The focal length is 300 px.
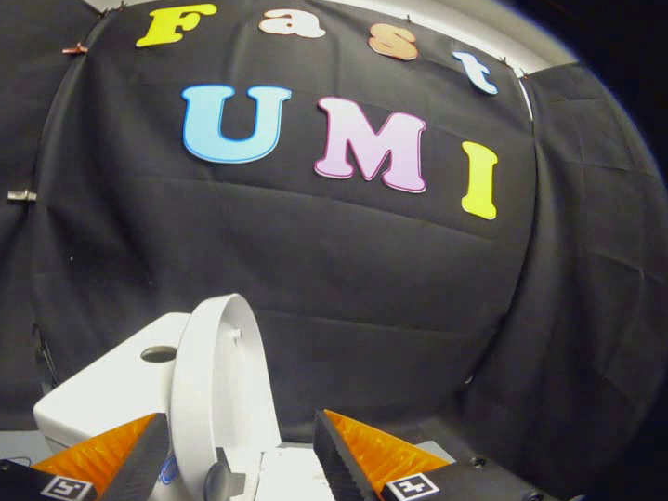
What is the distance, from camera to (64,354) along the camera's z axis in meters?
0.731

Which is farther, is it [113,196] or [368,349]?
[368,349]

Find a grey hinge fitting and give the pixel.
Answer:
(221, 482)

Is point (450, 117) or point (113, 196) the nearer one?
point (113, 196)

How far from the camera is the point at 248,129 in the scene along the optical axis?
831 mm

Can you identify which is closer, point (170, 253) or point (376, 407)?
point (170, 253)

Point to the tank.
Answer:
(108,391)

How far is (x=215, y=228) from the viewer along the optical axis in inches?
32.57

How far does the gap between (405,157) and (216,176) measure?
594mm

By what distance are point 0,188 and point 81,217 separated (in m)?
0.339

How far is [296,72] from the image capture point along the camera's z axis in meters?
0.859

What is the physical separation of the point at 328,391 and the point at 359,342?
0.238 meters

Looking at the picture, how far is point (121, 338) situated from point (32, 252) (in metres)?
0.500

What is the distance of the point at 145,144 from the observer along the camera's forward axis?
29.88 inches

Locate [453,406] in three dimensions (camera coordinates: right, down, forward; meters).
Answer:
(0.601, 0.747, 1.134)

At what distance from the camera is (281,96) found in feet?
2.785

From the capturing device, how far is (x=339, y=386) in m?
0.964

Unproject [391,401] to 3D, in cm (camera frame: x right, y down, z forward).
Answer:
(26.0, 63.7, 103.0)

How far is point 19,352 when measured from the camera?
575 millimetres
